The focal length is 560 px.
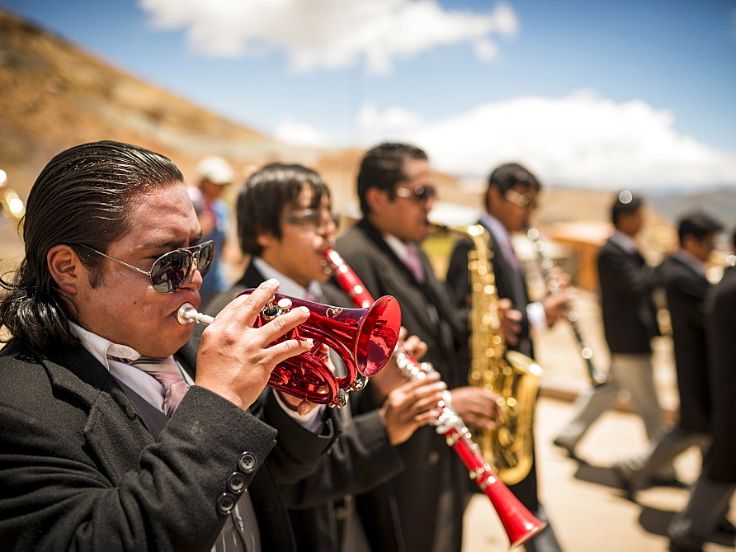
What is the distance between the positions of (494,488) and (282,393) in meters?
0.89

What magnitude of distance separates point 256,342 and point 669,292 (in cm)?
425

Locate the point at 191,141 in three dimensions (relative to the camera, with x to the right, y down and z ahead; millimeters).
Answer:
(-2777, -2112, 8899)

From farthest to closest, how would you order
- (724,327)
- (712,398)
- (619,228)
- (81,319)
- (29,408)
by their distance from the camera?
(619,228) > (712,398) > (724,327) > (81,319) > (29,408)

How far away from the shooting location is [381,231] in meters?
3.02

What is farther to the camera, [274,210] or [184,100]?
[184,100]

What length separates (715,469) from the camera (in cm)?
341

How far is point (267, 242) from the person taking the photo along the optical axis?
2.38 m

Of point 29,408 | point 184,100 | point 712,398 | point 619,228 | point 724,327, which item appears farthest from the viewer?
point 184,100

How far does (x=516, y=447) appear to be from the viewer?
10.2ft

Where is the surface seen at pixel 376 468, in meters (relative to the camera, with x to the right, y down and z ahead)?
(0.03, 0.68, 1.99)

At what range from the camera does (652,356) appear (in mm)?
5073

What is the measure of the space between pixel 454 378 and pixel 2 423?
212cm

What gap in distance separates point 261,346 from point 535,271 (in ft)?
41.4

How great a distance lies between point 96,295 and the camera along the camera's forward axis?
1.29m

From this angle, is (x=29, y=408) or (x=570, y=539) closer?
(x=29, y=408)

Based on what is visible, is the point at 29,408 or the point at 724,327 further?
the point at 724,327

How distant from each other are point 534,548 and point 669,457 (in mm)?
2100

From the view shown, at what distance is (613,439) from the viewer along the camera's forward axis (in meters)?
5.81

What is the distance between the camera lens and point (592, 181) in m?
12.0

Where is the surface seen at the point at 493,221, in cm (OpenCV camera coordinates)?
(93, -40, 416)

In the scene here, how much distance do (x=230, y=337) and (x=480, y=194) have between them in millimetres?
14958

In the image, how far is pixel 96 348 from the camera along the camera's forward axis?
4.23 feet
